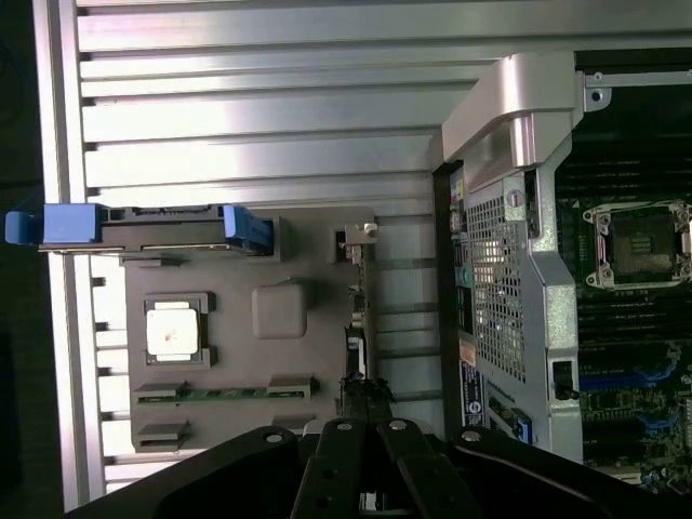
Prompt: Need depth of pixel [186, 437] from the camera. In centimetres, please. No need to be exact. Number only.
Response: 37

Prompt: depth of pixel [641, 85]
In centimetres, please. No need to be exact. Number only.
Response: 22

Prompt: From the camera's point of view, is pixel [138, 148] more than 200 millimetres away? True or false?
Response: true

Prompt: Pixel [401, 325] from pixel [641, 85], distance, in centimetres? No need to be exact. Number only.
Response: 24

